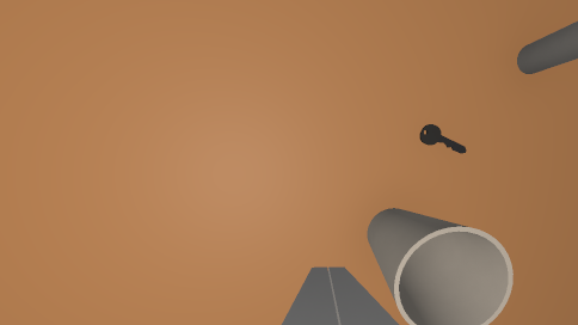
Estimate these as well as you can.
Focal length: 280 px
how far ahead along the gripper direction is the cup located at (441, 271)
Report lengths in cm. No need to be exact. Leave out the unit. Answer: 9
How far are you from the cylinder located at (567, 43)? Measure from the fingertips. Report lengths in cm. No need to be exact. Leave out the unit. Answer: 25
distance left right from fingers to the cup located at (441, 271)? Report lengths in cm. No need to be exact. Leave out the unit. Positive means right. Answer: 10
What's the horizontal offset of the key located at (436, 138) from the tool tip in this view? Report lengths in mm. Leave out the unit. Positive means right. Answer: 114
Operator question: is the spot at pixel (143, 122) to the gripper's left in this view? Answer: yes
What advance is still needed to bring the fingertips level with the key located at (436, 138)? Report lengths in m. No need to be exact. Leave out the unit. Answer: 0.16
